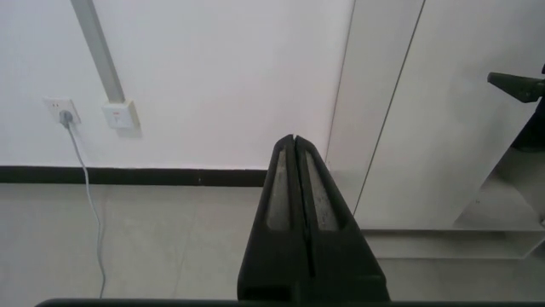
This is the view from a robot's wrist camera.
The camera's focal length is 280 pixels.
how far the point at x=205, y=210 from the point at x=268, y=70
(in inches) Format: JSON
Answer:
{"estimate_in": 16.1}
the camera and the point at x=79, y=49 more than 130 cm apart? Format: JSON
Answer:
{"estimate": false}
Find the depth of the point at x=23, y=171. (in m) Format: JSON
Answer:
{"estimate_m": 0.762}
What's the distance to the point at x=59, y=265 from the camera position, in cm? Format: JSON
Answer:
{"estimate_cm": 65.0}
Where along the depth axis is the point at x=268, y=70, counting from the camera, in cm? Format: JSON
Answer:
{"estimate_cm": 62.5}
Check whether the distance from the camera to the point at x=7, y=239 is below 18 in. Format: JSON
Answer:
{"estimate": false}
